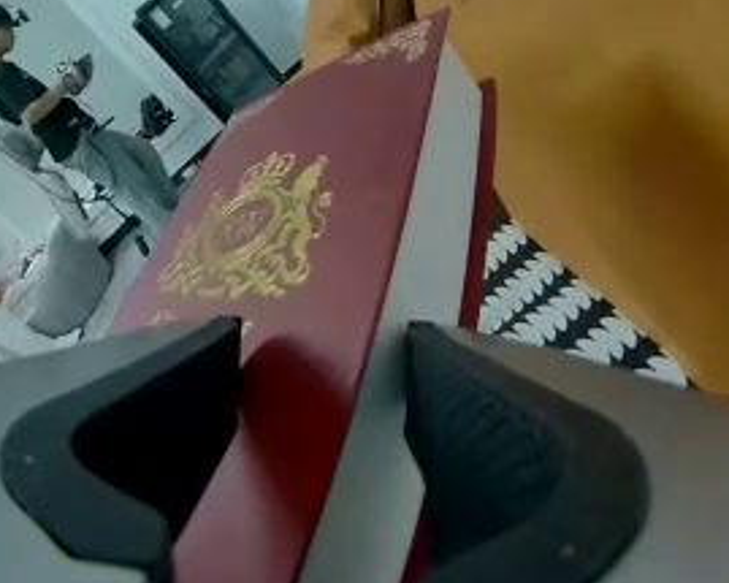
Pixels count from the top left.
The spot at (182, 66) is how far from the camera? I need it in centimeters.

175 cm or so.

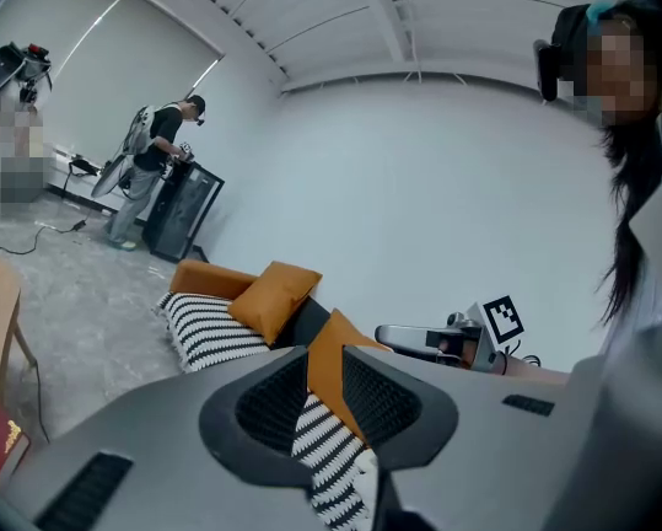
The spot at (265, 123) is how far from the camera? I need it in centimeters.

217 cm or so.

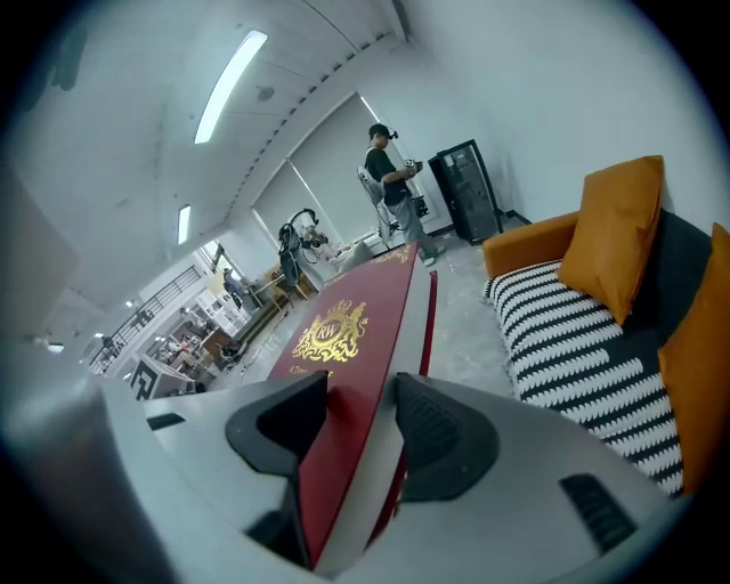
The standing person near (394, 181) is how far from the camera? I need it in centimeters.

139 cm or so.

